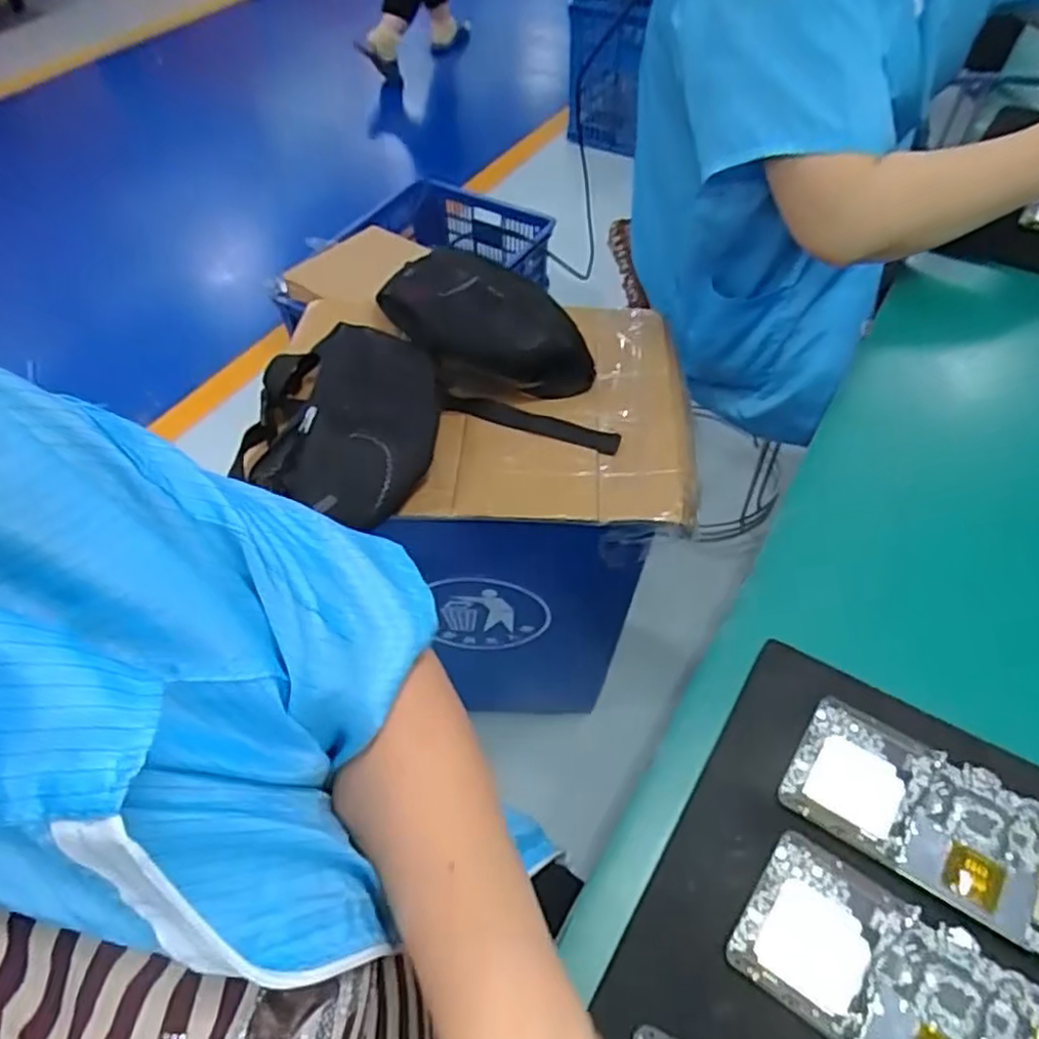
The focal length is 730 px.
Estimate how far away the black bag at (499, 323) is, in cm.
84.6
